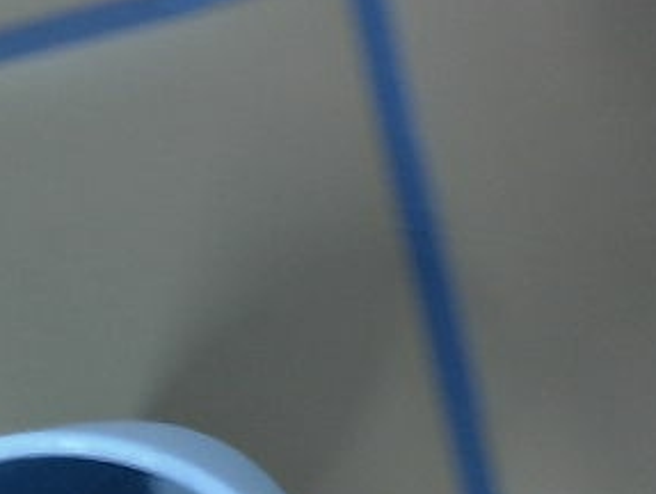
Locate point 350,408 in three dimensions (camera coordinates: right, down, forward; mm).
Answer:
(5, 38, 249)

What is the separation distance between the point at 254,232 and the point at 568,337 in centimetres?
7.6

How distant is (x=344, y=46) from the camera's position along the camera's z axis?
250 millimetres

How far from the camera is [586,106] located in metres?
0.250

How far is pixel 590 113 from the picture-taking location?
25.0cm

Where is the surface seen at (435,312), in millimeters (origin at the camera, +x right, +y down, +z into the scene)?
(25, 15, 251)

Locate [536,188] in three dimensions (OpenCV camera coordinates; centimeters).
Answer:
(4.8, -1.3, 25.0)

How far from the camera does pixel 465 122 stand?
0.250 m

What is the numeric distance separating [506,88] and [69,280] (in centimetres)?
11.1

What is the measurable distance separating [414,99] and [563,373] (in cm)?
7.2

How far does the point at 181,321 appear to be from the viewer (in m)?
0.249

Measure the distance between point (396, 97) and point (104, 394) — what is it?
0.098m

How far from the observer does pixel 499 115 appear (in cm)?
25.0

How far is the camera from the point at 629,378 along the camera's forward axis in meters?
0.250

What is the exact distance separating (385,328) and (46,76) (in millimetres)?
98

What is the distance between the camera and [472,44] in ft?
0.821

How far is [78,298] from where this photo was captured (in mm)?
249

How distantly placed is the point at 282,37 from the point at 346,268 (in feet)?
0.182
